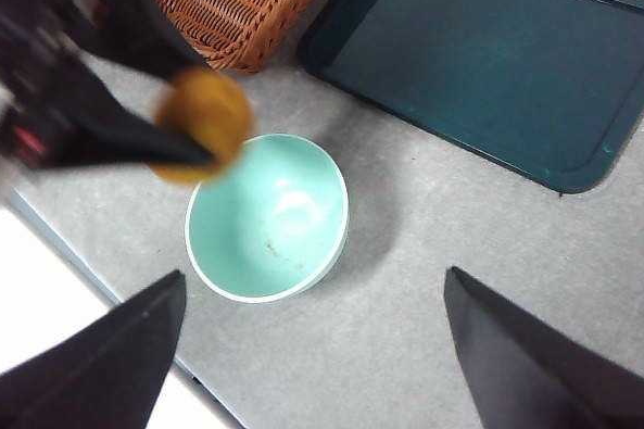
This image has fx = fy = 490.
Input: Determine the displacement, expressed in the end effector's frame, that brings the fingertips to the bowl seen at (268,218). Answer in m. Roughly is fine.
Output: 0.04 metres to the left, then 0.11 metres down, then 0.25 metres forward
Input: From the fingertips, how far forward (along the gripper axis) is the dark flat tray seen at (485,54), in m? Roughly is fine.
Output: about 0.29 metres
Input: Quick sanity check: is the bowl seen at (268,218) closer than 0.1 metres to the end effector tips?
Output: nope
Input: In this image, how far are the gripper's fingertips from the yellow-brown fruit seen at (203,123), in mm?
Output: about 131 millimetres
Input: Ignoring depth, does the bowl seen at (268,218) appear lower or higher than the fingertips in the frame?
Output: higher
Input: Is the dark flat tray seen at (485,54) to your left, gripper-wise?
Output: nope
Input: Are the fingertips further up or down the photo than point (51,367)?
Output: up
